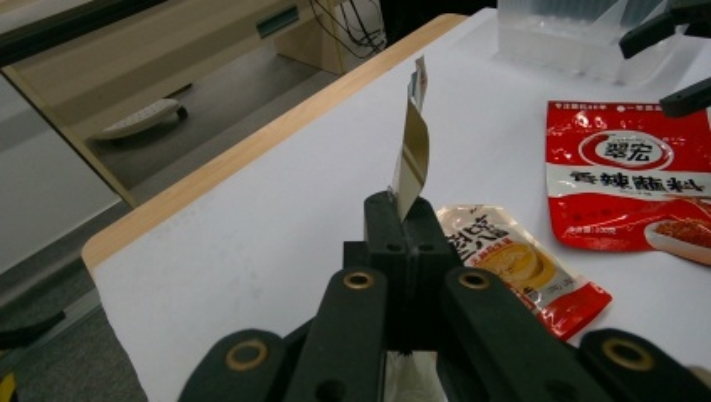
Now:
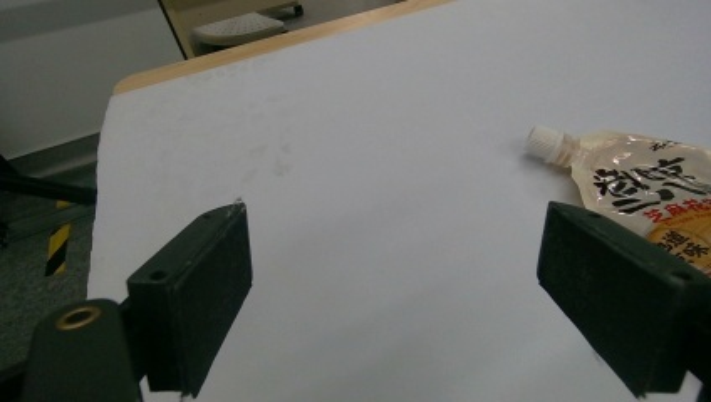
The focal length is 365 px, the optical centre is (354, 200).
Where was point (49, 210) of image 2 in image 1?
out of view
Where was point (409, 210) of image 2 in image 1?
hidden
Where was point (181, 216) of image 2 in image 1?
[202, 351]
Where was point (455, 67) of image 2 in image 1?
[347, 173]
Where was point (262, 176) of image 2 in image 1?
[245, 302]
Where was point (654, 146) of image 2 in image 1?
[471, 210]
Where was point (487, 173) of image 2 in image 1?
hidden
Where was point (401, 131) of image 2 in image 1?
[326, 238]
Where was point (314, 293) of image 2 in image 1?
hidden
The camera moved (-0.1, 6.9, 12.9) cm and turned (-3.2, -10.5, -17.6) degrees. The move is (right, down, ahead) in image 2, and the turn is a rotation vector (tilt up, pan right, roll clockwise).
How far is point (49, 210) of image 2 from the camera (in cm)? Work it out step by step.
In image 1: out of view, so can't triangulate
Depth by eye ≈ 106.7 cm
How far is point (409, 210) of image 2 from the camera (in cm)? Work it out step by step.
In image 1: hidden, so can't triangulate
Depth by eye ≈ 21.0 cm
